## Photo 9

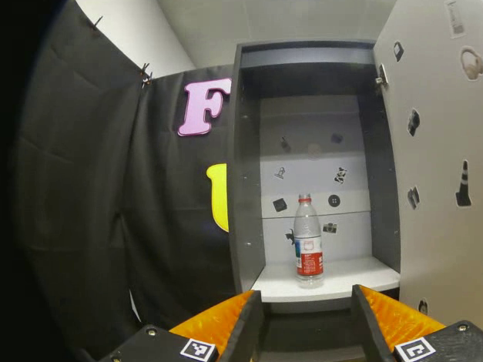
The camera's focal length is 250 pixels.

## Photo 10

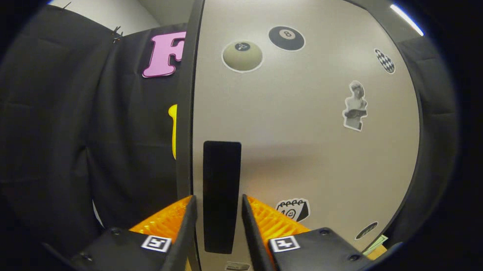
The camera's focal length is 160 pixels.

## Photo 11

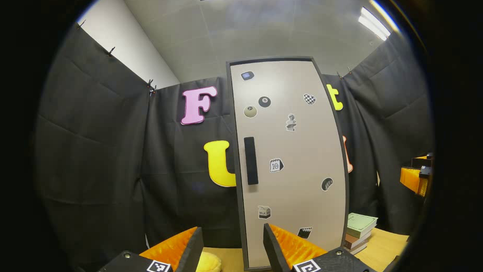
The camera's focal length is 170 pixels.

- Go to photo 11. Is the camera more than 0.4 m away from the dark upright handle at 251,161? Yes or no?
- yes
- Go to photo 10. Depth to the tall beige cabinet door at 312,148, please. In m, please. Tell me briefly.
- 0.144 m from the camera.
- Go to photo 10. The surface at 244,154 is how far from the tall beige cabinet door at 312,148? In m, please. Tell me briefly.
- 0.068 m or so.
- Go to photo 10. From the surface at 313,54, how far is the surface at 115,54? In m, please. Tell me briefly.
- Just about 0.994 m.
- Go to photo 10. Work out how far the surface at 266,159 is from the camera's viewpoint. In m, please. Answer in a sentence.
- I'd estimate 0.146 m.
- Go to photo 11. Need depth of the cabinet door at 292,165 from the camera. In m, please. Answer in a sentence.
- I'd estimate 0.491 m.
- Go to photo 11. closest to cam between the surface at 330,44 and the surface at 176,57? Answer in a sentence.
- The surface at 330,44 is the nearer one.
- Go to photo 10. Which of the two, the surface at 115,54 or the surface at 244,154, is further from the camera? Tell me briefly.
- The surface at 115,54, I'd say.
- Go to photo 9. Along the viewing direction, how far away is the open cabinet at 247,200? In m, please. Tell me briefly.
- Somewhere near 0.572 m.
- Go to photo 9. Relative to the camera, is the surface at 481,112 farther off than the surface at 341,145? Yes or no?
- no
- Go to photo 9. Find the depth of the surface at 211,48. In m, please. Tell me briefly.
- Estimated at 2.703 m.
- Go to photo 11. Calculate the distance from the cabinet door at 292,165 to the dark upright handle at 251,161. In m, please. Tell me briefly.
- Somewhere around 0.129 m.
